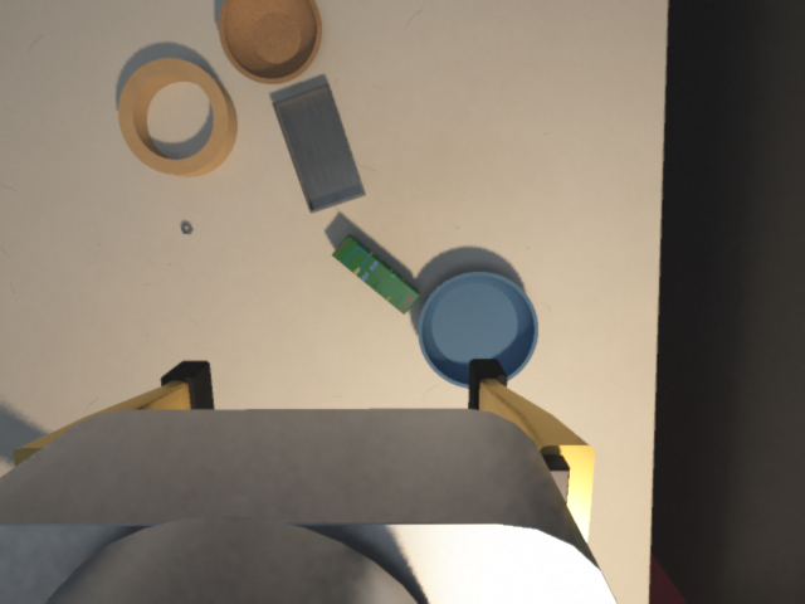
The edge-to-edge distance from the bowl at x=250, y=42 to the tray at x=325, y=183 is 1.3 cm.
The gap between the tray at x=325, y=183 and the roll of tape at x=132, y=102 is 4.0 cm.
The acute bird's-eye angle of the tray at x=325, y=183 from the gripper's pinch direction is 72 deg.
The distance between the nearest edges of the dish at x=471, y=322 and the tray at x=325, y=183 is 11.3 cm.
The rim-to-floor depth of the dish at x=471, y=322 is 2.8 cm.
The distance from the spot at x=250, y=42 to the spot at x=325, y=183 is 14.4 cm.
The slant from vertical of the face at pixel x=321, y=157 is 90 deg.
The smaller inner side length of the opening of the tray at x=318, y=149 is 5.2 cm.
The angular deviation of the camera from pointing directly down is 9 deg.
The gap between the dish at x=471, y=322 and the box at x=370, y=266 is 0.7 cm.
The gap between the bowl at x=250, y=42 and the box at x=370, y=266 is 14.7 cm.
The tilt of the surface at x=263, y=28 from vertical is 90 deg.
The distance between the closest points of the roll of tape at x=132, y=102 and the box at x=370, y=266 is 14.1 cm.
